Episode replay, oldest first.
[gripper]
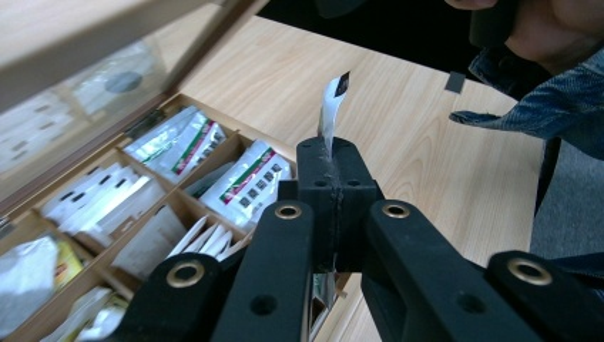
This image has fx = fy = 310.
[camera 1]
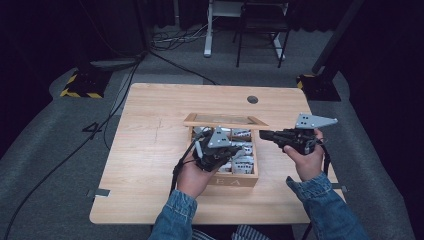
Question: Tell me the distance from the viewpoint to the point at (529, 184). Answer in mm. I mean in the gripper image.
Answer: 319 mm

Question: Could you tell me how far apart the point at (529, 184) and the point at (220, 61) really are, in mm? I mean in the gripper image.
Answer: 419 mm

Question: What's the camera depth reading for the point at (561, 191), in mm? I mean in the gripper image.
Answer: 1065 mm

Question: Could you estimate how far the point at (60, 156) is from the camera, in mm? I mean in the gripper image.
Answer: 224 mm

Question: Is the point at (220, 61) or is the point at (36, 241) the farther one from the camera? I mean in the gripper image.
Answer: the point at (220, 61)

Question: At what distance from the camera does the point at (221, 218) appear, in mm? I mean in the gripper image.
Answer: 210 mm

